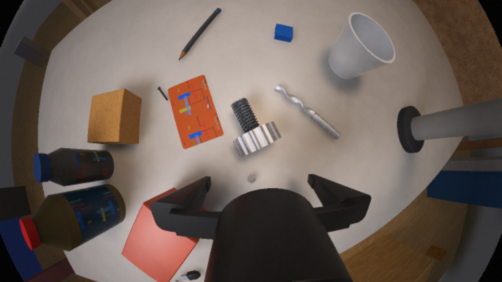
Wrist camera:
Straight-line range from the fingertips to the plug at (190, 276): 18.0 cm.
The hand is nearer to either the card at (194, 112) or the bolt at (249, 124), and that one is the bolt.
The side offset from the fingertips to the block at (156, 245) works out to 9.3 cm to the left.
